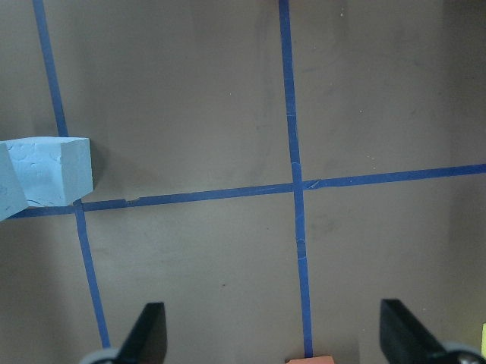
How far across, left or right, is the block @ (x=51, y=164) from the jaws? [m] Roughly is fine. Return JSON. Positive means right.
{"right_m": -0.19}
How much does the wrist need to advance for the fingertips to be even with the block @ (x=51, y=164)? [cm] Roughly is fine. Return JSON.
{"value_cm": 17}
